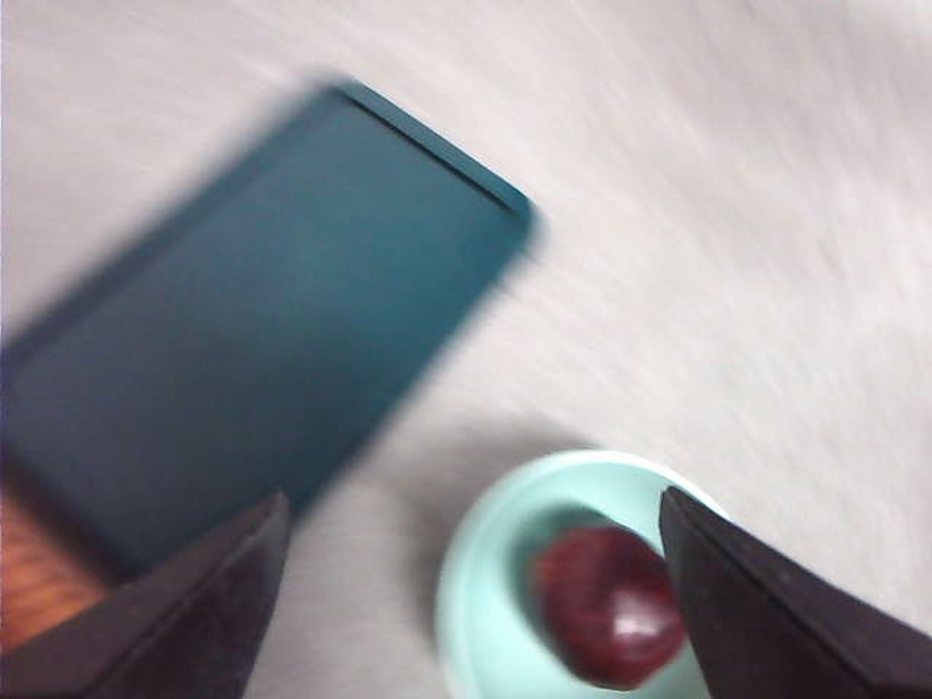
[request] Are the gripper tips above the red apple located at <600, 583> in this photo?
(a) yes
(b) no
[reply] a
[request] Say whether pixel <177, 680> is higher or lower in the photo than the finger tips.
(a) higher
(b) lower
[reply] b
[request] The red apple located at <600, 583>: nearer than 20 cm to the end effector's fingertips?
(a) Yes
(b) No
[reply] a
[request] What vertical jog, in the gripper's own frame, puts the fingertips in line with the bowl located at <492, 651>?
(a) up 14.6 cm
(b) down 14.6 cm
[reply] b
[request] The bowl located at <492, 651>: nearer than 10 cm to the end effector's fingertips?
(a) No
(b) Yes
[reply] a
